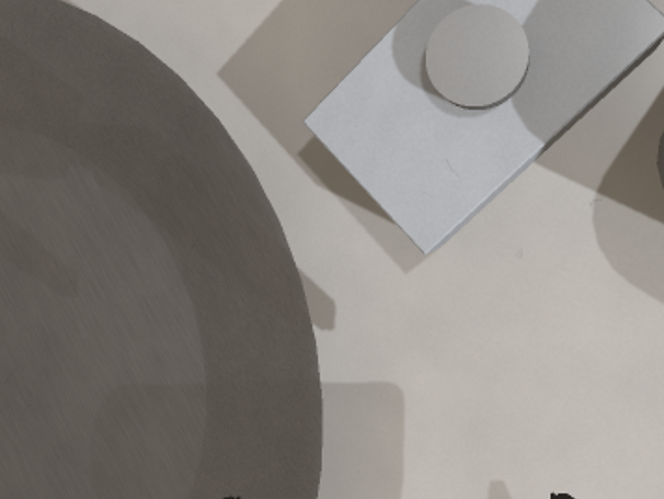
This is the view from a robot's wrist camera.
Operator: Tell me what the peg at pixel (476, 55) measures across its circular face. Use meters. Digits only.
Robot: 0.024
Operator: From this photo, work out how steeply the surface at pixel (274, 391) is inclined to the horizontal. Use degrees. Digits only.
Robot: 22
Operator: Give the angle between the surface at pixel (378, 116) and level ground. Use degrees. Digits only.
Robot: 0
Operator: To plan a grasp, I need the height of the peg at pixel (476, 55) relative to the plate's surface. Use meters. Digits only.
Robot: 0.008
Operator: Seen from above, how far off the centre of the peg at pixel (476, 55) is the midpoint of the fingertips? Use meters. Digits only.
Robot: 0.103
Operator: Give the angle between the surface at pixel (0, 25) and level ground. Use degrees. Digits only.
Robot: 23
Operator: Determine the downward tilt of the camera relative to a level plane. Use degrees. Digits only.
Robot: 72
